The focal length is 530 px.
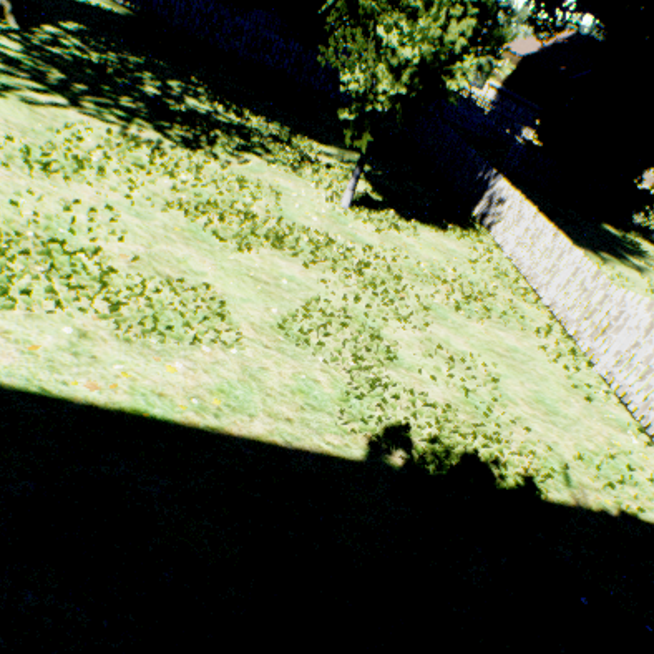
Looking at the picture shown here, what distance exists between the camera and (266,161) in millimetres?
13530

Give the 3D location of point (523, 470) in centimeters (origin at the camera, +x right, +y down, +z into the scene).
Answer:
(233, 171, 602)

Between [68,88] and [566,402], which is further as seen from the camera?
[68,88]

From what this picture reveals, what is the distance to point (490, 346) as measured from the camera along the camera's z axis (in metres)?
8.68

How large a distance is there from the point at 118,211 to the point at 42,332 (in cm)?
293

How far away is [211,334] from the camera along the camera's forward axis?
238 inches

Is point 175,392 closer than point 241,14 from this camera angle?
Yes

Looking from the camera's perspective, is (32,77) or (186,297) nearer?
(186,297)

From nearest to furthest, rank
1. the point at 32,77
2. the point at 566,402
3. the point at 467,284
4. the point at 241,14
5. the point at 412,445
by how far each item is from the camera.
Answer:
the point at 412,445
the point at 566,402
the point at 467,284
the point at 32,77
the point at 241,14

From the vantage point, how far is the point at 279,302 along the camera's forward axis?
7.24 meters

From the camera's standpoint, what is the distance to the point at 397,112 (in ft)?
36.1

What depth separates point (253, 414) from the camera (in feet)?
16.9

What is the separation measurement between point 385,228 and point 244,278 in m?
5.05

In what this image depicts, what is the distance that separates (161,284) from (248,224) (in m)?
2.67

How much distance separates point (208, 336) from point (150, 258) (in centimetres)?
163

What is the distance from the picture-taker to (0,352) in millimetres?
4675

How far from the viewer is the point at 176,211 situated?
8.44 m

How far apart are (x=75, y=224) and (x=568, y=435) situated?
704cm

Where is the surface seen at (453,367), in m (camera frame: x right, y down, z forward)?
(1.82, 0.61, 7.49)

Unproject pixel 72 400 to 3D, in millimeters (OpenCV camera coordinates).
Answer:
(-2121, 640, 4492)

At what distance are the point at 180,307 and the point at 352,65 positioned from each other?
18.7ft

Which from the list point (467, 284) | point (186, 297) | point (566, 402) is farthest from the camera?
point (467, 284)

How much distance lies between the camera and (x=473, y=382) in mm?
7400
